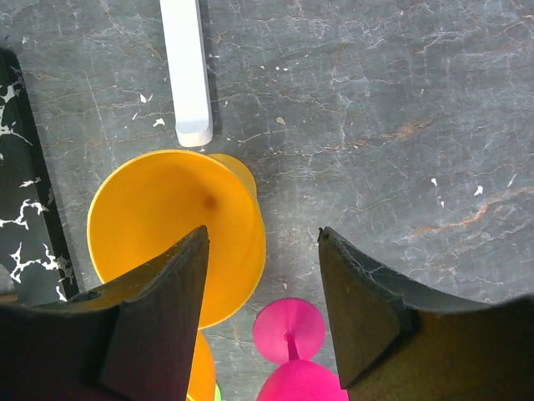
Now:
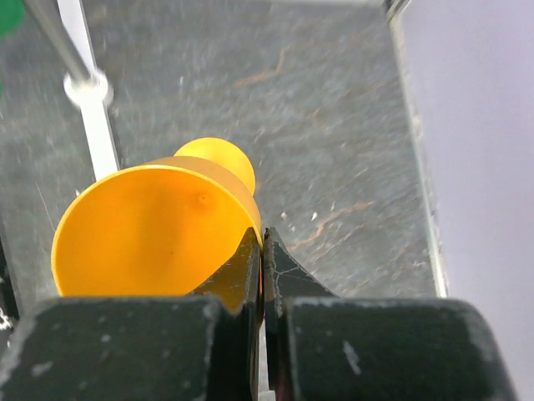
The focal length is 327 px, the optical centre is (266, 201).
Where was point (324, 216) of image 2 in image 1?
[493, 194]
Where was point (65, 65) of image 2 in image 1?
out of view
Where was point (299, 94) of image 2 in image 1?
out of view
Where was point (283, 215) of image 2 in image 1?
[433, 181]
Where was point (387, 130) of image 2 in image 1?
out of view
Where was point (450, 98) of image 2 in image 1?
out of view
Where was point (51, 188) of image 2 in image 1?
[106, 85]
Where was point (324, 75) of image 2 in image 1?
out of view
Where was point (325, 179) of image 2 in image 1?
[515, 135]
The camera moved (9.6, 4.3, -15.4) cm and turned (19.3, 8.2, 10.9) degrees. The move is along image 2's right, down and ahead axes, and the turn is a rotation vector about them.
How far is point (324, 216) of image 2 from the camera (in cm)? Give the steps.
Match in image 1: (493, 194)
Lens distortion: small
With the camera's turn undone = (493, 194) rotated by (-19.3, -8.2, -10.9) degrees = (440, 266)
Parallax in x = 440 - 324 = 116 px
Pixels from centre = 440 - 266 = 174 px
Depth = (focal length · move right - pixels from centre · move ahead) / parallax = (327 · 9.6 - 174 · (-15.4)) / 116 = (3139.2 - (-2679.6)) / 116 = 5818.8 / 116 = 50.2 cm
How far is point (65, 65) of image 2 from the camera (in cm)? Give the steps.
Match in image 1: out of view, so can't triangulate
Depth ≈ 38.8 cm
